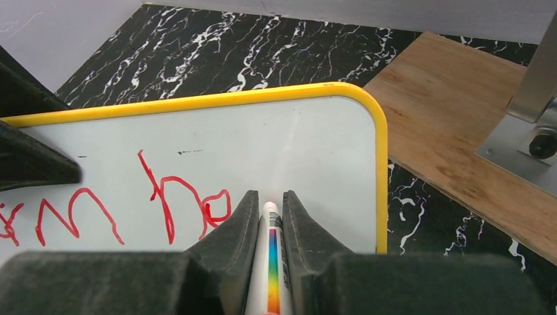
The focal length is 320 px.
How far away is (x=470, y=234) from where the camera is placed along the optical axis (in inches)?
13.46

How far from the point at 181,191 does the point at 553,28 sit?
0.308m

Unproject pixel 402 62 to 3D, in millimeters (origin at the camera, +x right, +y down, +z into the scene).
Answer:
(185, -142, 480)

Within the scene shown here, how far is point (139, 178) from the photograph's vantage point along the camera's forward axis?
0.632 ft

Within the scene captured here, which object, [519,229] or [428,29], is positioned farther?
[428,29]

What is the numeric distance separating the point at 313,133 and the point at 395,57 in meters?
0.384

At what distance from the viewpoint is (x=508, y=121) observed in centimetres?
38.6

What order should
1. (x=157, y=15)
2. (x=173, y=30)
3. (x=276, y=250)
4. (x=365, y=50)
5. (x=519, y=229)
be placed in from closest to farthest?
(x=276, y=250) → (x=519, y=229) → (x=365, y=50) → (x=173, y=30) → (x=157, y=15)

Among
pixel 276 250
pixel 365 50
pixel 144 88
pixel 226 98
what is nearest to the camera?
pixel 276 250

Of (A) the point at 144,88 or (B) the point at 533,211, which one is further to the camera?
(A) the point at 144,88

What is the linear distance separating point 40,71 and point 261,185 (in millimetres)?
708

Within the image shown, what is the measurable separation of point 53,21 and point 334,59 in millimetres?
583

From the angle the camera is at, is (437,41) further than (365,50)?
No

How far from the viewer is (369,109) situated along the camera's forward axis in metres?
0.160

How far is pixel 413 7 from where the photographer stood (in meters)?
0.506

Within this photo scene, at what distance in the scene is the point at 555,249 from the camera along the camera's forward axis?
30.9 cm

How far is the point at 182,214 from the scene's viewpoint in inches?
7.76

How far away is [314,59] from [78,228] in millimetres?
437

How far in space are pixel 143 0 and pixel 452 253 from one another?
0.853 meters

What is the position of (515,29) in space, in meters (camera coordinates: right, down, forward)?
(0.342, -0.185, 0.463)

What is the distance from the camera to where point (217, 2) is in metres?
0.687

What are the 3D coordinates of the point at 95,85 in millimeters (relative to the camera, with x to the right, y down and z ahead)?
(-367, -145, 639)

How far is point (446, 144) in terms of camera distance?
1.293 feet
